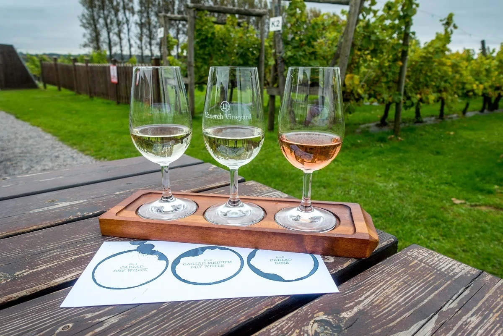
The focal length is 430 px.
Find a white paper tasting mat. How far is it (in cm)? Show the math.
Location: (193, 273)
Opposite edges: (77, 281), (326, 271)
Size in pixels = √((326 − 77)² + (281 − 271)²) = 249 px
Actual size ≈ 23.5 cm
Distance = focal length × actual size ÷ size in pixels = 430 × 23.5 ÷ 249 = 40.6 cm
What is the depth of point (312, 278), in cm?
40.0
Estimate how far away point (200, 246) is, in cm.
43.0
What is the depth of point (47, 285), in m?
0.393
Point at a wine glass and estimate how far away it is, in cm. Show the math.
Location: (310, 138)
Opposite edges: (306, 230), (313, 68)
Size in pixels = √((313 − 306)² + (230 − 68)²) = 162 px
Actual size ≈ 16.3 cm
Distance = focal length × actual size ÷ size in pixels = 430 × 16.3 ÷ 162 = 43.3 cm
